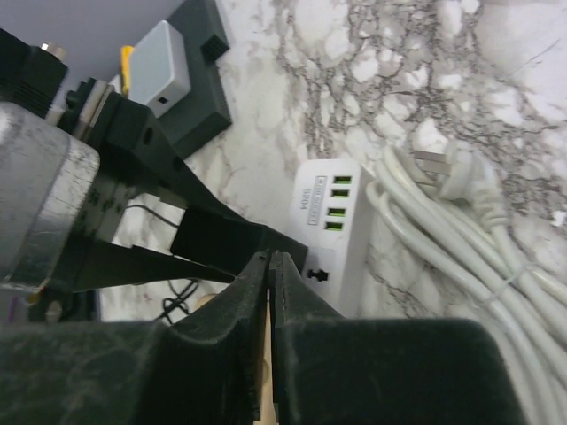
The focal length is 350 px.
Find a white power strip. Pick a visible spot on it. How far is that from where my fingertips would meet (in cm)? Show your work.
Where the fingertips would meet: pixel (272, 260), depth ~ 14.9 cm
White power strip: pixel (331, 212), depth ~ 22.7 cm
Ahead = object depth - fingertip depth = 22.7 - 14.9 = 7.8 cm
Right of the fingertips ~ 3.6 cm
Down from the fingertips ~ -2.1 cm
Distance = sqrt(ahead**2 + right**2 + down**2) = sqrt(7.8**2 + 3.6**2 + (-2.1)**2) = 8.8 cm
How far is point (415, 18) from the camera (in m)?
0.266
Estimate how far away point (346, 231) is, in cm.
21.4
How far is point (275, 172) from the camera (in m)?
0.298
